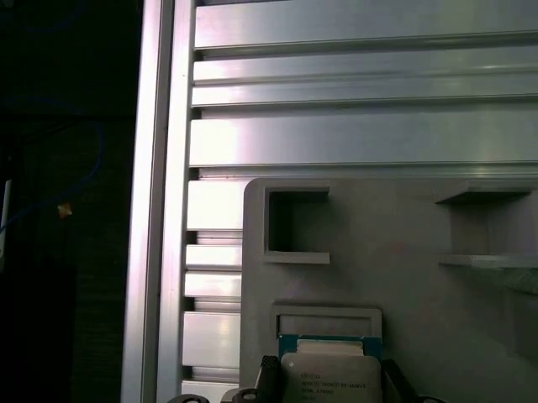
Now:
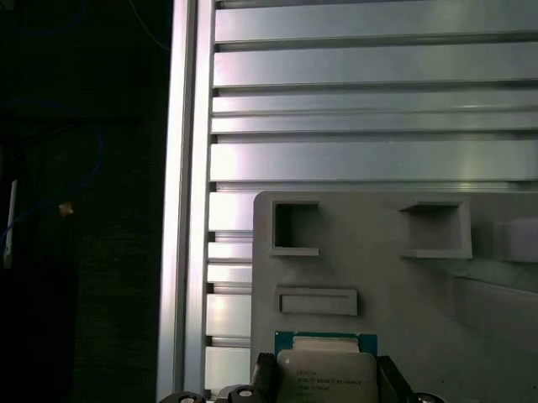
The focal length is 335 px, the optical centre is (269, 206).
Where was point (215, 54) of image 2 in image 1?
[197, 9]
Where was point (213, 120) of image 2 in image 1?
[195, 90]
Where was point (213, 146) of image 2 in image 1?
[193, 122]
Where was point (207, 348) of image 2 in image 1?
[183, 382]
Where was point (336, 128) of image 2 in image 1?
[351, 98]
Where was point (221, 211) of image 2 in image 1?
[203, 205]
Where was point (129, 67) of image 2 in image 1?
[128, 63]
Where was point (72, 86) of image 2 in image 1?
[71, 83]
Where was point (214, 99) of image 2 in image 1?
[196, 64]
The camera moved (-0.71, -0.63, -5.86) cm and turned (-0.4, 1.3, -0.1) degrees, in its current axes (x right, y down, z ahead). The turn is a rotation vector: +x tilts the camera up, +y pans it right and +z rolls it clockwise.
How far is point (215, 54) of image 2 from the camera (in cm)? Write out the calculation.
Same point in image 1: (197, 9)
Lens distortion: small
Corrected for the turn = (197, 9) rotated by (0.4, -1.3, 0.1) degrees = (189, 5)
Disparity in y = 5 - 54 = -49 px
Pixels from centre = 5 - 206 = -201 px
Depth = (focal length * move down - pixels from centre * move ahead) / disparity = (335 * (-0.63) - (-201) * (-5.86)) / (-49) = (-211.05 - 1177.86) / (-49) = -1388.91 / (-49) = 28.3 cm
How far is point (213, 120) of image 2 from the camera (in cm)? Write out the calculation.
Same point in image 1: (195, 90)
Lens distortion: small
Corrected for the turn = (195, 90) rotated by (0.4, -1.3, 0.1) degrees = (187, 87)
Disparity in y = 87 - 120 = -33 px
Pixels from centre = 87 - 206 = -119 px
Depth = (focal length * move down - pixels from centre * move ahead) / disparity = (335 * (-0.63) - (-119) * (-5.86)) / (-33) = (-211.05 - 697.34) / (-33) = -908.39 / (-33) = 27.5 cm
